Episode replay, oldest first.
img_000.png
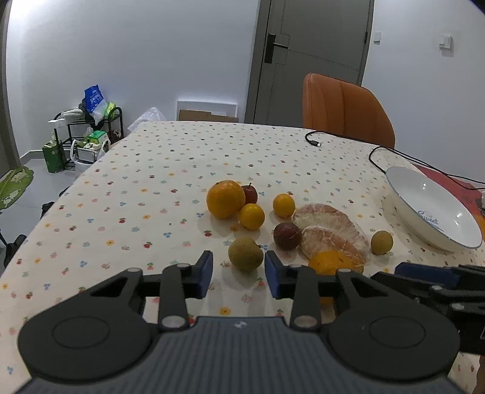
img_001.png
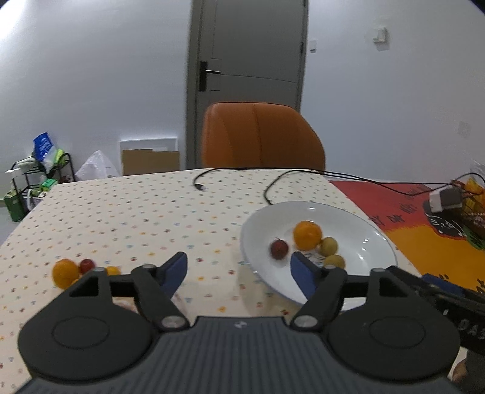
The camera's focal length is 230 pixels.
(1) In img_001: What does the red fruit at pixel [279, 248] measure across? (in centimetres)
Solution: 2.5 centimetres
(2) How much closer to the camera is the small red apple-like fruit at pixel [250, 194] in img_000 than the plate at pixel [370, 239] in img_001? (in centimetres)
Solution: 4.6 centimetres
